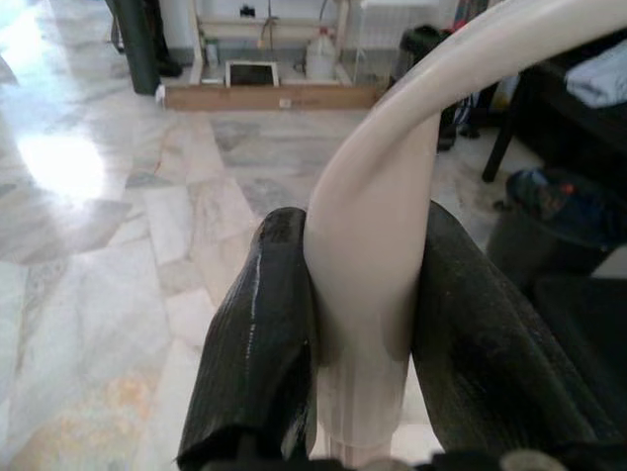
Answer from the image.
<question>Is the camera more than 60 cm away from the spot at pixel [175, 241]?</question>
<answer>yes</answer>
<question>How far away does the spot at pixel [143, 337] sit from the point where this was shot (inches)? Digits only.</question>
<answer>35.8</answer>
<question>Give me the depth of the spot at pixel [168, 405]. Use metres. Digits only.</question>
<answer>0.806</answer>
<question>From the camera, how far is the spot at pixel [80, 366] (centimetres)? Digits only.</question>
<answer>85.0</answer>
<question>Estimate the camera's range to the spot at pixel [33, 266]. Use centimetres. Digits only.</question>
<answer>103.8</answer>
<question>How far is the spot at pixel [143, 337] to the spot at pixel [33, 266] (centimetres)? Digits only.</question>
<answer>39.9</answer>
